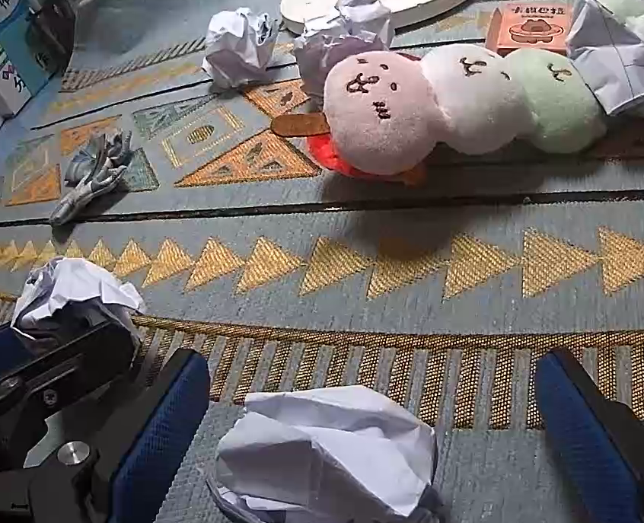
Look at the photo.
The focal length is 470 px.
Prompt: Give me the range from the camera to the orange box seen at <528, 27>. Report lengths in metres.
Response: 0.196 metres.

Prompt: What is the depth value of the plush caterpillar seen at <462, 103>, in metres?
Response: 0.142 metres.

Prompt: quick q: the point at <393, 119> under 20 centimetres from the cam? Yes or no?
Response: Yes.

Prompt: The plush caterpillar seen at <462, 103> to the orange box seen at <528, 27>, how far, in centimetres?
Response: 10.1 centimetres.

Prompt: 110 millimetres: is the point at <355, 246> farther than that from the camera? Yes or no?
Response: Yes.

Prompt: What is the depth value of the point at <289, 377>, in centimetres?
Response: 15.0 centimetres.

